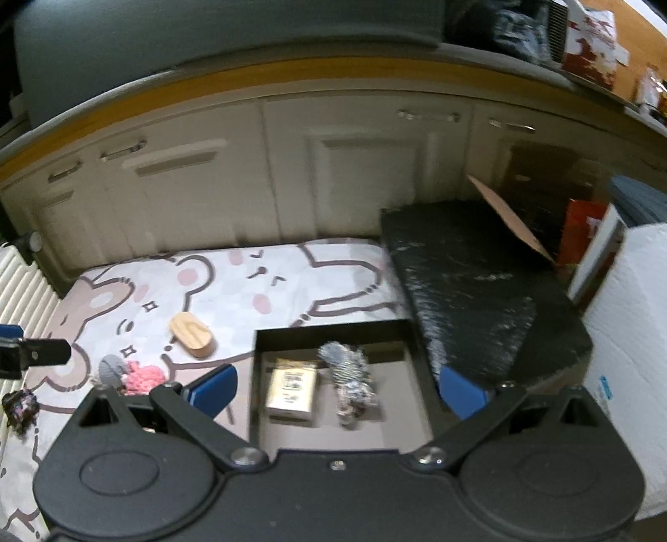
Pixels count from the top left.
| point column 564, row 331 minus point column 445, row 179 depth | -21.5 cm |
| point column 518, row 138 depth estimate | 47.6 cm |
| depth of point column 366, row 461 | 5.3 cm |
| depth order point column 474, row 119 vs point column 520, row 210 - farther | point column 520, row 210 |
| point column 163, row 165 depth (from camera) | 48.2 cm |
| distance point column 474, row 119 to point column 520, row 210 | 22.7 cm |
